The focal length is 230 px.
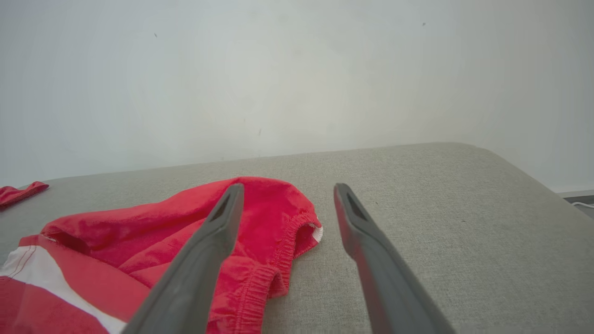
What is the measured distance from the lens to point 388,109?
52.1cm

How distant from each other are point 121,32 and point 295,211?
546 millimetres

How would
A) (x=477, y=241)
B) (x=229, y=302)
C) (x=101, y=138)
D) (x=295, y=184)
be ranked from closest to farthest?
(x=229, y=302) → (x=477, y=241) → (x=295, y=184) → (x=101, y=138)

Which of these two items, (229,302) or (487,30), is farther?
(487,30)

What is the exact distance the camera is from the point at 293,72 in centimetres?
49.1

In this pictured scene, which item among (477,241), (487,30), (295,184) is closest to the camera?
(477,241)

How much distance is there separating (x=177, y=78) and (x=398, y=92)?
49.2 centimetres

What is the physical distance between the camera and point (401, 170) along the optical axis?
13.41 inches

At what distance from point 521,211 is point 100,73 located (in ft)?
2.616

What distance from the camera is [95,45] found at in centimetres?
47.6

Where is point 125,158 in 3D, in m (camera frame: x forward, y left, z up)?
(0.617, 0.471, 0.020)

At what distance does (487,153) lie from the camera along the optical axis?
391 mm

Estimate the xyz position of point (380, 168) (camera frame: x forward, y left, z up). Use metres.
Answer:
(0.350, -0.130, -0.004)

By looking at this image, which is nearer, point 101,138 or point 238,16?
point 238,16

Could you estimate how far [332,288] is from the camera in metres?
0.192

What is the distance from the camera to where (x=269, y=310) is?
0.601 feet

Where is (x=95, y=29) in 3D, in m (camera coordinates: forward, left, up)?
(0.461, 0.426, 0.291)

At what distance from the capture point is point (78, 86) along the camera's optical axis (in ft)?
1.712

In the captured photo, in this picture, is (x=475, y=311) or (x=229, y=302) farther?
(x=475, y=311)

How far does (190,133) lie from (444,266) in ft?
1.876

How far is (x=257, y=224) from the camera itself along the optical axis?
23.7cm

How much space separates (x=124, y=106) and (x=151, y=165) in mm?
164

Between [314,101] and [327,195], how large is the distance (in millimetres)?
290
